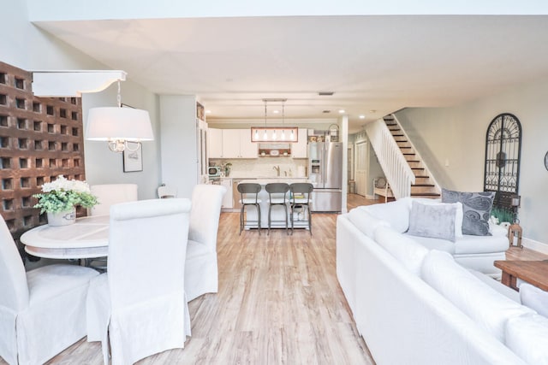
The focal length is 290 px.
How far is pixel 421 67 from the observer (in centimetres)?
366

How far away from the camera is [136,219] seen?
1.67 metres

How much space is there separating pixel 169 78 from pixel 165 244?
122 inches

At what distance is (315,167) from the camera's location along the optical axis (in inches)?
287

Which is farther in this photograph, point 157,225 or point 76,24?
point 76,24

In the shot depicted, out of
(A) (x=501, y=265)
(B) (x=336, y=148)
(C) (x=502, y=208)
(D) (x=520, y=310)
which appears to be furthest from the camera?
(B) (x=336, y=148)

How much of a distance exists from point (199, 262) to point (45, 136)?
1766mm

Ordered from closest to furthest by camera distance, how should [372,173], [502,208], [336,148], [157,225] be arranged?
[157,225] < [502,208] < [336,148] < [372,173]

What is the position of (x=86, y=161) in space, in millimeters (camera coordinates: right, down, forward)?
(-2091, -229, 3242)

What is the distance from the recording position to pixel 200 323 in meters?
2.35

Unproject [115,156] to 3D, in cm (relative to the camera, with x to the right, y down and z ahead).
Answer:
(-209, -34, 383)

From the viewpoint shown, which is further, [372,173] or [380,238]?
[372,173]

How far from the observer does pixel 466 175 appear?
5789mm

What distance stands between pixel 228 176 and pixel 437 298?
707cm

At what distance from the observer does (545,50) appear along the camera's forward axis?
311 centimetres

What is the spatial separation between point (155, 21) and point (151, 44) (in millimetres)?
508

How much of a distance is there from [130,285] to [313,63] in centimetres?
303

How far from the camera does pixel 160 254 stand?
184 centimetres

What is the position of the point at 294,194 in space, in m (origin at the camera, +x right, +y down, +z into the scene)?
(0.41, 0.23, 5.65)

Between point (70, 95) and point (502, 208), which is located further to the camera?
point (502, 208)

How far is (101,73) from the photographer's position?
8.00ft

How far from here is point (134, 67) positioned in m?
3.72

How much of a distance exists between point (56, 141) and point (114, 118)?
0.88 m
